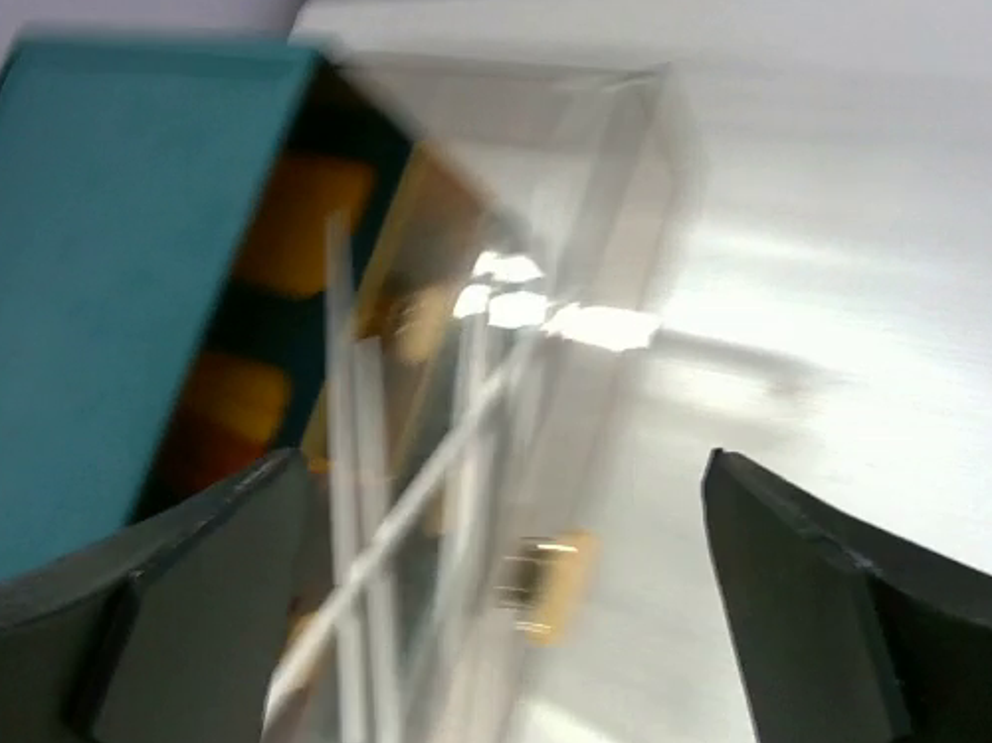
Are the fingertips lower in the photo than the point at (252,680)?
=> No.
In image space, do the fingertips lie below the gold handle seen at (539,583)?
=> No.
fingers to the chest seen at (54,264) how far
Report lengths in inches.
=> Around 11.4 inches, I'd say.
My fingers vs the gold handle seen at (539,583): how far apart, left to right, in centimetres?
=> That's 1.2 centimetres to the right.
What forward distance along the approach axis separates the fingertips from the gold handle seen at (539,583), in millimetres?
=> Roughly 25 millimetres ahead of the tips.
